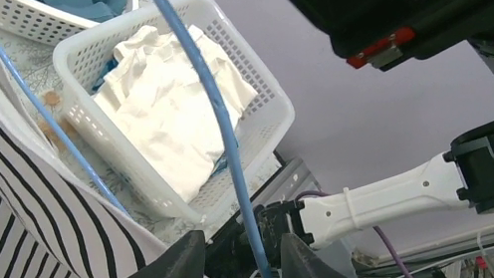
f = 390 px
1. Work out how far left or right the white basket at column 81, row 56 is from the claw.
Left 0.190 metres.
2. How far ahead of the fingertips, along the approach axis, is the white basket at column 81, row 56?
Approximately 0.326 metres.
